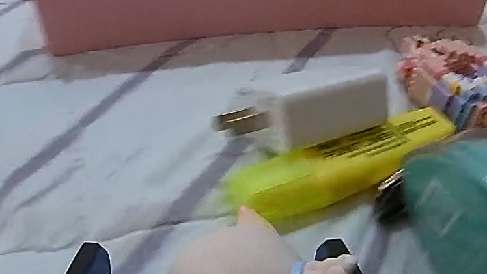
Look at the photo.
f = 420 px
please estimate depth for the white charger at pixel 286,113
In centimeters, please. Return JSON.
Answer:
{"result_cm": 13.9}
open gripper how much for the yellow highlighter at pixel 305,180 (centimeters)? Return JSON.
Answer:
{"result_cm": 2.1}
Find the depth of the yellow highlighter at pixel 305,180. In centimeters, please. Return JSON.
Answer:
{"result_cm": 13.9}
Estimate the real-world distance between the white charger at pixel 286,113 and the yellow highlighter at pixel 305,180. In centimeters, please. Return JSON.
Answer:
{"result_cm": 2.4}
